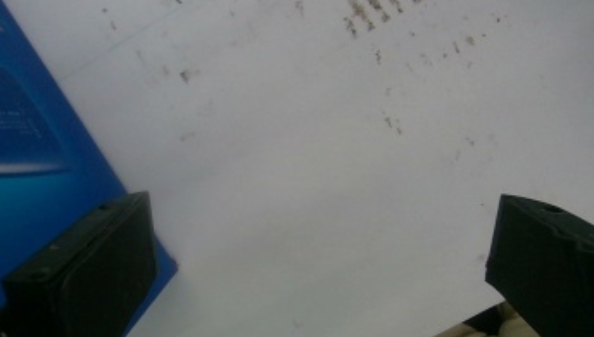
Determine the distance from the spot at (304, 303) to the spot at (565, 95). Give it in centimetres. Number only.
23.7
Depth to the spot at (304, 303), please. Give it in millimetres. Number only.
280
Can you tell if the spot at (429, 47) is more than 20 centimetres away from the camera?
Yes.
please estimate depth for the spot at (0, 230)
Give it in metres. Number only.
0.150
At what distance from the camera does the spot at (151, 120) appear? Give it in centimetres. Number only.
26.2
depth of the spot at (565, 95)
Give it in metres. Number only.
0.268
